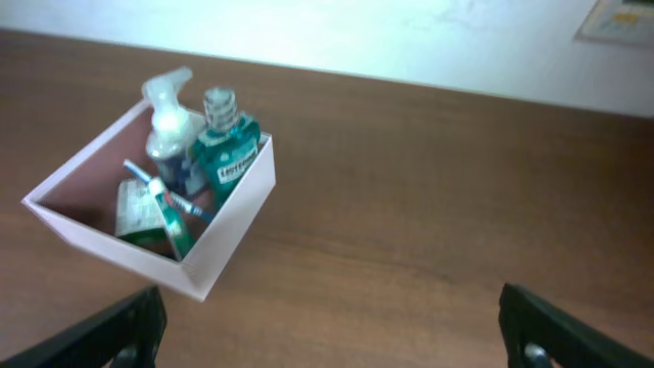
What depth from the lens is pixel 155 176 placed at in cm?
47.8

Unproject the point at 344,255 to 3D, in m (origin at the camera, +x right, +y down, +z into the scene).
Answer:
(0.027, 0.092, 0.422)

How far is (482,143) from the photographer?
57.1 cm

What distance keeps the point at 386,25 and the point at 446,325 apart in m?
0.50

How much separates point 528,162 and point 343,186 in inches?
12.56

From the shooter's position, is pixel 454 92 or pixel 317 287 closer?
pixel 317 287

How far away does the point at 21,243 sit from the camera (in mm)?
407

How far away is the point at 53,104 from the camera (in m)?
0.57

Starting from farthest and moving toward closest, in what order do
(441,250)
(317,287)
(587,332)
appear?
(441,250), (317,287), (587,332)

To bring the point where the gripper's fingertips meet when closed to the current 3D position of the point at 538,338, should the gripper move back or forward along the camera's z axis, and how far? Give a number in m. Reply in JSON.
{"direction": "back", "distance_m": 0.018}

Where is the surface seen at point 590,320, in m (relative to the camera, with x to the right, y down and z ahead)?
(0.312, 0.161, 0.385)

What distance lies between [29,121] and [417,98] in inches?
26.77

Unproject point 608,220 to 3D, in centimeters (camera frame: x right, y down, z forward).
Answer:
(41.7, 5.5, 48.1)

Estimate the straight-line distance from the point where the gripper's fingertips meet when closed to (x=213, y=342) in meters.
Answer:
0.31

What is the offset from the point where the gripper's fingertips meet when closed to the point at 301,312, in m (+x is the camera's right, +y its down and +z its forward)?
(-0.025, 0.111, 0.279)

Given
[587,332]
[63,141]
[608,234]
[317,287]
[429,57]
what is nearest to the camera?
[587,332]

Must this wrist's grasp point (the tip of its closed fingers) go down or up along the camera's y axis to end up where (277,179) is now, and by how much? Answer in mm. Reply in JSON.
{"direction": "up", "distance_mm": 40}

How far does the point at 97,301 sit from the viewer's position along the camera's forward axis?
368 millimetres

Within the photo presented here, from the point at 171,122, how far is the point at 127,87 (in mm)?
330

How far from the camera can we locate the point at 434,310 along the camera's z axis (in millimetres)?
383

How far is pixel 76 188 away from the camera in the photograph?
38.6 centimetres

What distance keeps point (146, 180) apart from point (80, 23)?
50.9 centimetres

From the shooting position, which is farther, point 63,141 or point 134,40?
point 134,40

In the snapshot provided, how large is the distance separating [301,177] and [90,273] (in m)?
0.29

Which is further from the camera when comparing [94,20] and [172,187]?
[94,20]

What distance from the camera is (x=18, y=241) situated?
16.05 inches

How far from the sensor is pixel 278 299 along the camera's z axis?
0.38m
